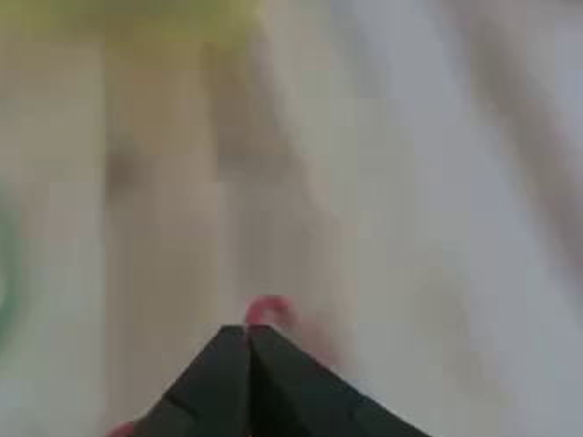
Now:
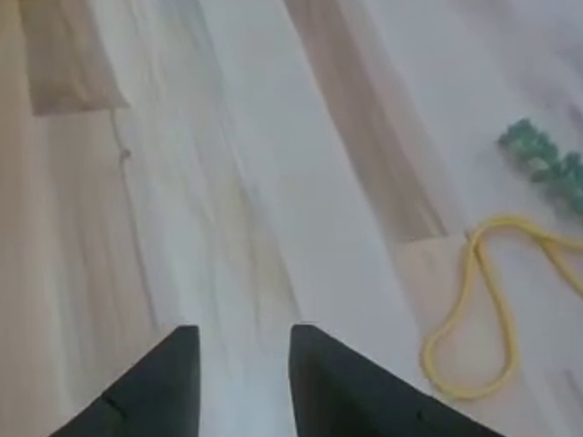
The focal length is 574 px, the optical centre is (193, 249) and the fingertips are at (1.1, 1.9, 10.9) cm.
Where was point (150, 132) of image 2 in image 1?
[331, 195]
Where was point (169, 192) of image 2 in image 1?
[350, 257]
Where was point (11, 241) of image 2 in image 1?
[189, 303]
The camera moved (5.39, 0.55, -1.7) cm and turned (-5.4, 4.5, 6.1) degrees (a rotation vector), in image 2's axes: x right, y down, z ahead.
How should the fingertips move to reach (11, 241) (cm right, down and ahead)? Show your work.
Same point in image 1: (189, 303)
Lens distortion: small
With the camera's turn undone = (189, 303) rotated by (5.4, -4.5, -6.1) degrees = (147, 251)
Shift in x = 147 − 11 = 136 px
Pixels from centre = 147 − 193 = -46 px
Depth = (focal length × move right − pixels from centre × move ahead) ÷ shift = (574 × 5.39 − (-46) × (-1.7)) ÷ 136 = (3093.86 − 78.2) ÷ 136 = 3015.66 ÷ 136 = 22.2 cm
Right of the camera = (x − centre x) × depth ÷ focal length = (11 − 193) × 22.2 ÷ 574 = -7.0 cm
Down from the camera = (y − centre y) × depth ÷ focal length = (241 − 249) × 22.2 ÷ 574 = -0.3 cm
From the fingertips = (right, down, depth) − fingertips = (-7.0, -0.3, 22.2) − (1.1, 1.9, 10.9) = (-8.1, -2.2, 11.3) cm
Between the fingers? no
